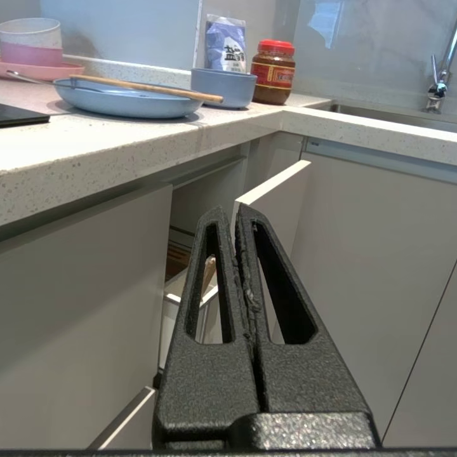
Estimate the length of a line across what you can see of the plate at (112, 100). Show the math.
True size ≈ 16.0 cm
Edge pixels: (57, 91), (190, 113)
Size in the image = √((190 − 57)² + (113 − 91)²) = 135 px
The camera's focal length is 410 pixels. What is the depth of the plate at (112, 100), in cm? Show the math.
Distance from the camera = focal length × true size / size in the image = 410 × 16.0 / 135 = 48.6 cm
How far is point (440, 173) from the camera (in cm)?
69.5
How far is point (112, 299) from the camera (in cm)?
48.1
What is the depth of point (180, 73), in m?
0.807
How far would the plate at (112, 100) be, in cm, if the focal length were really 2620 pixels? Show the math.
Distance from the camera = focal length × true size / size in the image = 2620 × 16.0 / 135 = 310.5 cm
